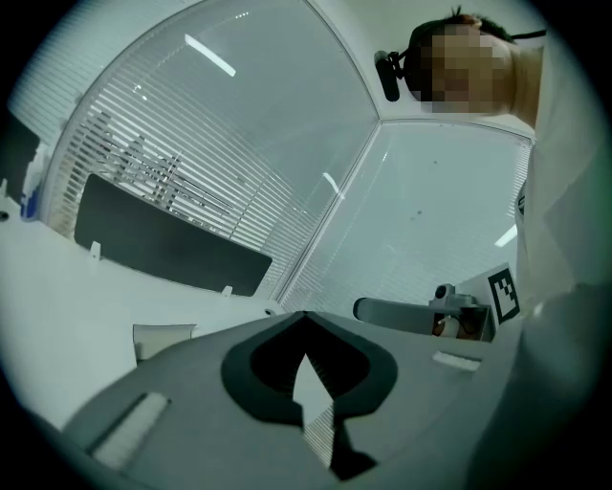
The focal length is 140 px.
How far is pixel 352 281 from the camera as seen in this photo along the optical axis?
2.226 feet

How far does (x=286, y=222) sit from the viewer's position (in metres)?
0.730

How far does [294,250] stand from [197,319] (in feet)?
1.884

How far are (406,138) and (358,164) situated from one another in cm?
40.5

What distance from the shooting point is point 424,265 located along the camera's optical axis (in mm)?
505

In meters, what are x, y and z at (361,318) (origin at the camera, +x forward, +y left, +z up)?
(0.127, -0.054, -0.074)

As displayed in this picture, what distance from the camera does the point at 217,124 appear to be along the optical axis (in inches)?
14.73

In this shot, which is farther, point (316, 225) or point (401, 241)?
point (316, 225)

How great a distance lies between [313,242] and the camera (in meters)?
0.883

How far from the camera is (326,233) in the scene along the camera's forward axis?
2.872 feet

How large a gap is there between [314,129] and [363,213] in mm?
524

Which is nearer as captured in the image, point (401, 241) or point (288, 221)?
point (401, 241)

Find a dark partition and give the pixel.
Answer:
(163,244)

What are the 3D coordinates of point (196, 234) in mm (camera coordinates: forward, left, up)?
(429, 381, 26)

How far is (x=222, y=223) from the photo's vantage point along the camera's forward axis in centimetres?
52.6

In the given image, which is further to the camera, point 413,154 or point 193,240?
point 413,154

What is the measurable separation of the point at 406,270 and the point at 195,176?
900mm

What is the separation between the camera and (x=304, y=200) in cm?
75.6

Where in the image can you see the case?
[163,340]
